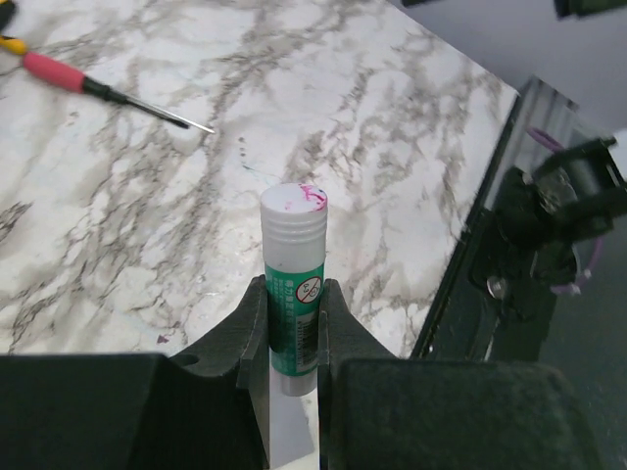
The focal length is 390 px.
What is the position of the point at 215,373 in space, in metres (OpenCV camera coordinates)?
(-0.016, 0.022, 0.062)

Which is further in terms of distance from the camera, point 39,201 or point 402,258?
point 402,258

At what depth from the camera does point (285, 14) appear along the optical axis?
52.5 cm

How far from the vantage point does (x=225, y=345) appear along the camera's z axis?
83mm

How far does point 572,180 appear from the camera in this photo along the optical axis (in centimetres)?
36.7

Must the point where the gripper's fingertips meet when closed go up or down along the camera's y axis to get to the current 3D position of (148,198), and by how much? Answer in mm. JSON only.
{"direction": "up", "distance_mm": 59}

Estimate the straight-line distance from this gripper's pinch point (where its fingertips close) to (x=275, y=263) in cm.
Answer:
3.6

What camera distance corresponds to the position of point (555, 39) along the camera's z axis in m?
0.565

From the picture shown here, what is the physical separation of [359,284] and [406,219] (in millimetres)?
105

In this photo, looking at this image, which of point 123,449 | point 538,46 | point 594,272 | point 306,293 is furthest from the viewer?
point 538,46

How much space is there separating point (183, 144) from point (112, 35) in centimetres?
16.2

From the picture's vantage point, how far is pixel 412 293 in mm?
418

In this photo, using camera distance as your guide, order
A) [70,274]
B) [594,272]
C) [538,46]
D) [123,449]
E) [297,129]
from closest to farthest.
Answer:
[123,449], [70,274], [297,129], [594,272], [538,46]

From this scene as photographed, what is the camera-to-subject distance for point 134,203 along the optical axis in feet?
1.204

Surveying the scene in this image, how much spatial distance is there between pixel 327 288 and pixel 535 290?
0.422m

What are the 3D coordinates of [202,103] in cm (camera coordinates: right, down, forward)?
(-12.9, -15.4, 43.2)

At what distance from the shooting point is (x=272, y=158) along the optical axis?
1.414 feet

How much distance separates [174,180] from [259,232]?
0.327ft

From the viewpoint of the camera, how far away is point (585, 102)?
61.3cm

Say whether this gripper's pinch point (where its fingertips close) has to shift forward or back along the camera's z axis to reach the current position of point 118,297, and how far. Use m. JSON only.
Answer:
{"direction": "forward", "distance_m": 0.183}

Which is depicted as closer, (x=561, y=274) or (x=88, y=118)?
(x=88, y=118)

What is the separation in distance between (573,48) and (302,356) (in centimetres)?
66.3

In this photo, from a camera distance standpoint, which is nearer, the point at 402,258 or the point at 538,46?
the point at 402,258

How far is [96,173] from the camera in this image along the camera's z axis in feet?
1.204

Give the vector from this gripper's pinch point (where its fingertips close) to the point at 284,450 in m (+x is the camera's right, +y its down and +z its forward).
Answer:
(-0.021, 0.161, 0.175)

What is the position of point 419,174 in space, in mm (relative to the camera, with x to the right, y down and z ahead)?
(130, -82, 484)

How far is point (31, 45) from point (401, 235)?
44.5 centimetres
